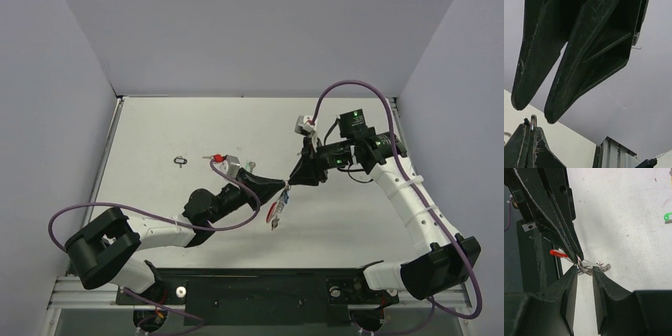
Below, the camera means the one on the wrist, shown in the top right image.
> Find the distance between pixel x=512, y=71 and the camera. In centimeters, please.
About 71.1cm
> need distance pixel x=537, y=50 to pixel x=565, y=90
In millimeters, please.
About 28mm
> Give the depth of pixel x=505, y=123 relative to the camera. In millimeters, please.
About 556mm
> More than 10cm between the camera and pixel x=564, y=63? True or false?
True
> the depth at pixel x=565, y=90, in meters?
About 0.151m
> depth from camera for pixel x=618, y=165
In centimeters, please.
About 67.2cm
